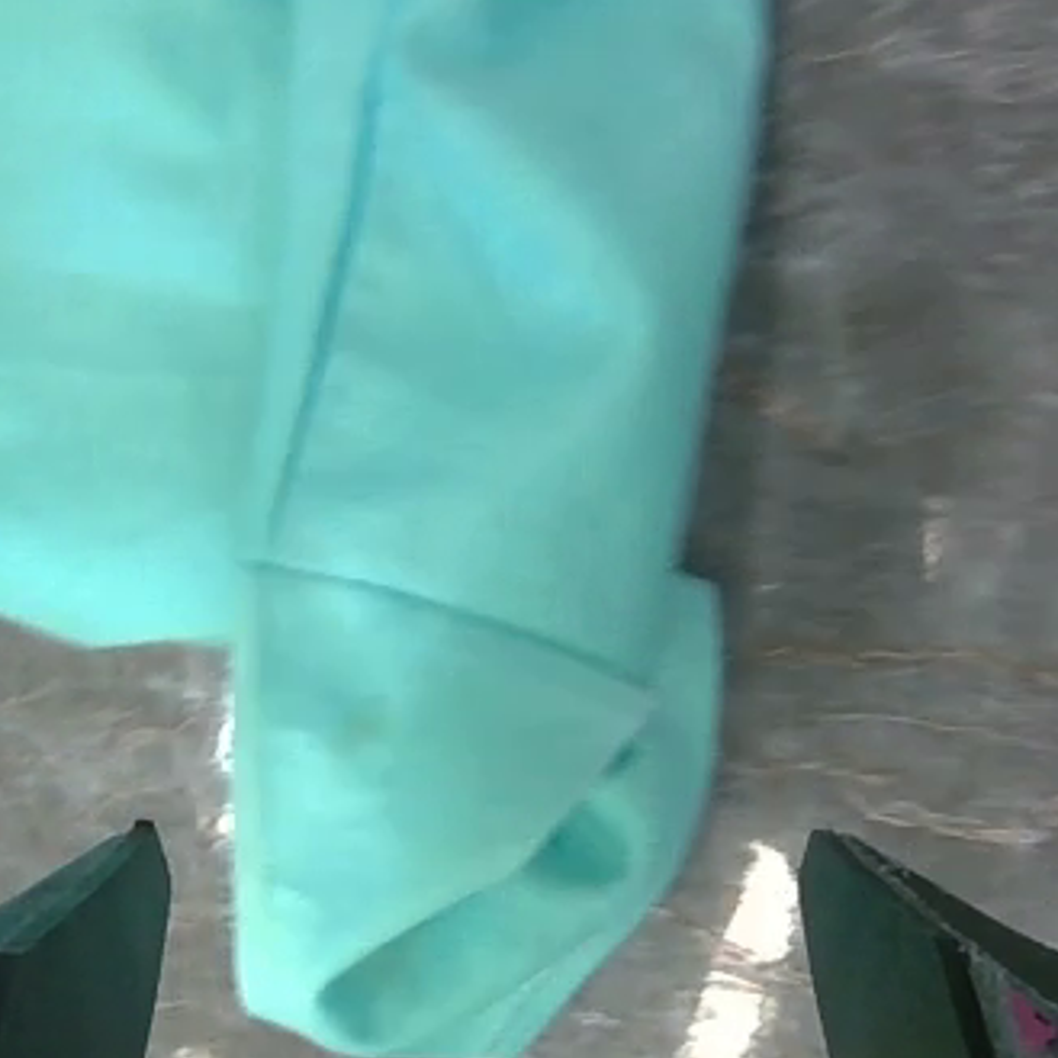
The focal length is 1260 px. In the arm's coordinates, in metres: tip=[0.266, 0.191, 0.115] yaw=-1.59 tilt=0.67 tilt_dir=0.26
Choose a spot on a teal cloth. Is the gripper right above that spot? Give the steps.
Teal cloth: at (236, 281)
Going straight down, the gripper lands at: (558, 742)
Error right in the picture ~ -0.066 m
Error up in the picture ~ 0.076 m
Picture right, in the arm's axes = (cos(yaw), sin(yaw)) = (cos(-1.59), sin(-1.59)) = (-0.019, -1.000)
Picture up, in the arm's axes = (-sin(yaw), cos(yaw)) = (1.000, -0.019)
Move = error right * picture right + error up * picture up = -0.066 * (-0.019, -1.000) + 0.076 * (1.000, -0.019) = (0.077, 0.065) m
Target = tip + move = (0.266, 0.191) + (0.077, 0.065) = (0.343, 0.256) m
Length of the move = sqrt(0.077**2 + 0.065**2) = 0.101 m
Lined up (within 0.02 m)? 0.101 >= 0.02, so no
